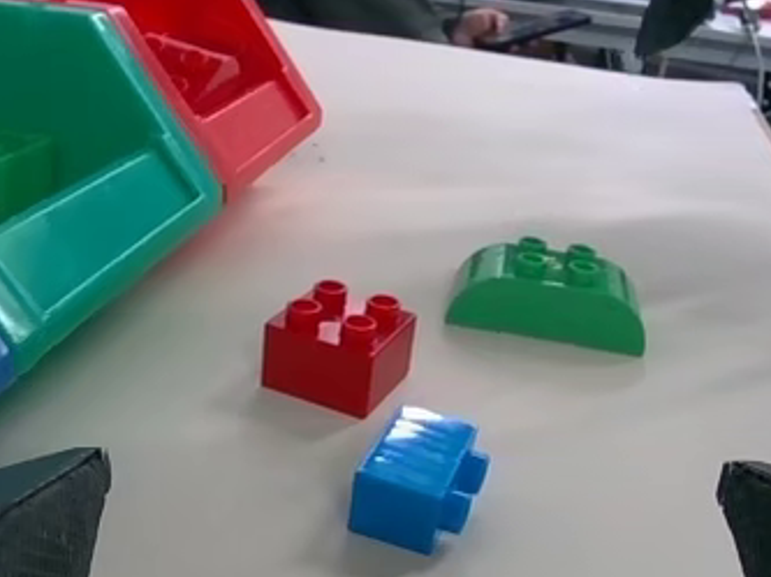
- Width of the blue block seen at <422, 476> please.
- 2.3 cm
- At what distance from the camera does the red block seen at <339, 360> appear?
- 23.1 cm
- I'd like the real length of the small green block seen at <524, 286>, please.
- 5.7 cm
- Range to the small green block seen at <524, 286>?
- 28.2 cm
